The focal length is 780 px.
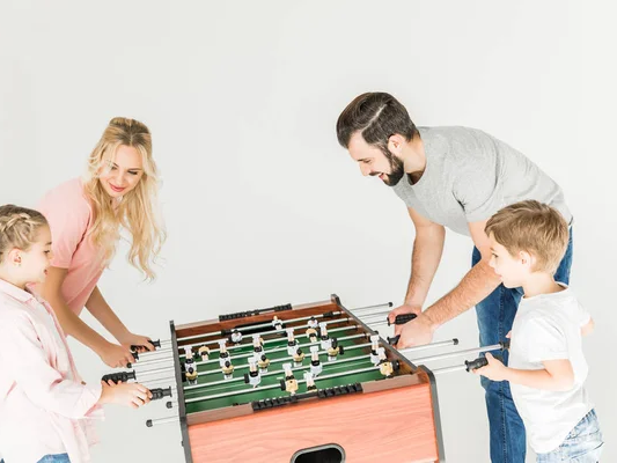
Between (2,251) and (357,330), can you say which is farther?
(357,330)

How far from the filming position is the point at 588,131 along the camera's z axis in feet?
17.7

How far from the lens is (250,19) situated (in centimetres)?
480

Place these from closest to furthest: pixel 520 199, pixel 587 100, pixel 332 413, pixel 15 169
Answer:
pixel 332 413, pixel 520 199, pixel 15 169, pixel 587 100

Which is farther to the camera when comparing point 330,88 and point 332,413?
point 330,88

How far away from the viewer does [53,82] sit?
14.9ft

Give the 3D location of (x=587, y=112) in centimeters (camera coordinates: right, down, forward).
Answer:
(194, -82, 541)

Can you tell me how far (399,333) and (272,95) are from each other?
7.42ft

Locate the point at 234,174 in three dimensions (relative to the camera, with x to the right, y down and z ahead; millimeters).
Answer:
(-460, -355, 4818)

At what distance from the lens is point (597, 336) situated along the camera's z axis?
4818mm

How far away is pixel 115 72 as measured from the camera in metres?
4.62

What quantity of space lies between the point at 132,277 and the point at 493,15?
2.91 metres

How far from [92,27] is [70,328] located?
7.41ft

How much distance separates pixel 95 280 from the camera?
325cm

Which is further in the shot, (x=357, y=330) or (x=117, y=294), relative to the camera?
(x=117, y=294)

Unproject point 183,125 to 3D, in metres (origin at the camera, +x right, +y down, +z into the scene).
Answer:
(-0.76, -0.65, 4.73)

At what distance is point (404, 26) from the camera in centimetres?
502

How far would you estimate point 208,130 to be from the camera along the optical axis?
477 cm

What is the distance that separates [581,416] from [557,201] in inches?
38.2

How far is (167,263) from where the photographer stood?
4800 mm

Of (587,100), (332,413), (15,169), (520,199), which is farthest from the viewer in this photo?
(587,100)

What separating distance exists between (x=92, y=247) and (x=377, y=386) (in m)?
1.31

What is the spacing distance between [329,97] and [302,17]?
20.6 inches
